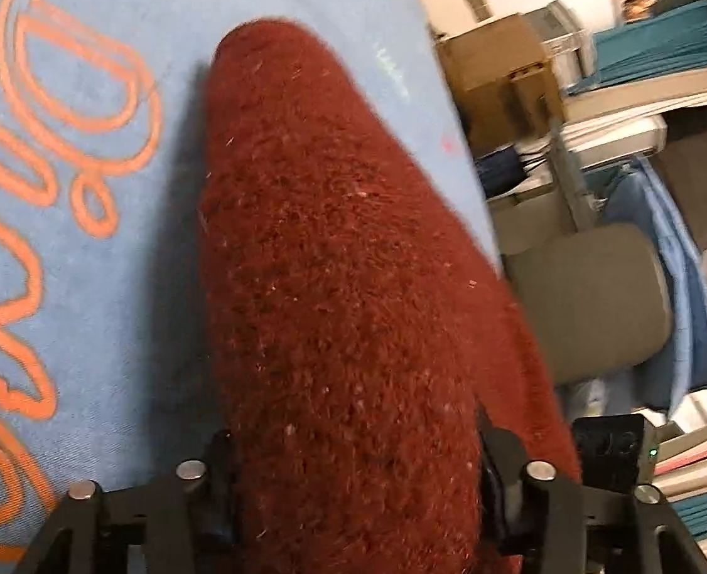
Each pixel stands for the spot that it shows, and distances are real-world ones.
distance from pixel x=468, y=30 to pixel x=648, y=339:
157.9 centimeters
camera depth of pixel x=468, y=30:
152.8 centimeters
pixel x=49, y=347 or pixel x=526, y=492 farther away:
pixel x=49, y=347
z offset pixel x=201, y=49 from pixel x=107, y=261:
7.5 centimeters
